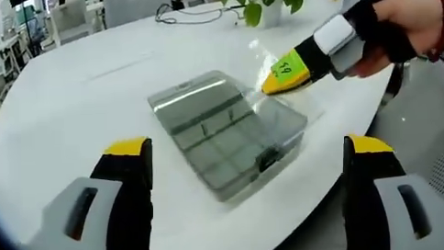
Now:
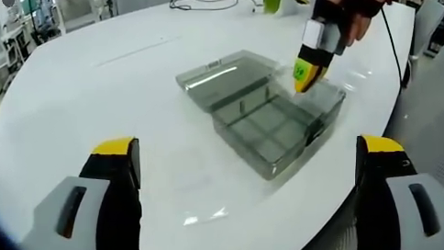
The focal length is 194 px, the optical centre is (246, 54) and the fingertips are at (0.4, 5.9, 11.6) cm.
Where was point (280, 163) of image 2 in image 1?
[230, 188]
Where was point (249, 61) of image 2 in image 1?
[218, 81]
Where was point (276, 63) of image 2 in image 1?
[244, 85]
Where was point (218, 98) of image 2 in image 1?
[184, 120]
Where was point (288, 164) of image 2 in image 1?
[242, 187]
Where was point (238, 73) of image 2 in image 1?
[207, 94]
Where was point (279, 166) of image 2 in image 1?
[230, 191]
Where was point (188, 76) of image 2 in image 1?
[158, 97]
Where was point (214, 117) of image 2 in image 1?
[175, 140]
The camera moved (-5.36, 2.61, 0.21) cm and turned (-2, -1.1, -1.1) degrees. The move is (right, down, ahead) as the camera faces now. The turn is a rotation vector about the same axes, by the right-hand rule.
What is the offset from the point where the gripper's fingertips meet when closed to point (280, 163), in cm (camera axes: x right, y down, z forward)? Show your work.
Match in image 1: (230, 188)
Lens distortion: too large to triangulate
Depth ≈ 17.3 cm
Right of the camera ≈ 3.5 cm
Down from the camera ≈ 11.1 cm
From the fingertips = (right, down, depth) - fingertips = (3.5, 11.1, 17.3) - (0.4, 5.9, 11.6) = (3.1, 5.2, 5.7) cm
Would the fingertips close on that exact spot? no
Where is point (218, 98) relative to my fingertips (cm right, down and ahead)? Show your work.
Match in image 1: (184, 120)
Lens distortion: too large to triangulate
Depth ≈ 27.5 cm
Right of the camera ≈ -4.0 cm
Down from the camera ≈ 6.4 cm
From the fingertips = (right, down, depth) - fingertips = (-4.0, 6.4, 27.5) - (0.4, 5.9, 11.6) = (-4.4, 0.5, 15.9) cm
Would the fingertips close on that exact spot? no
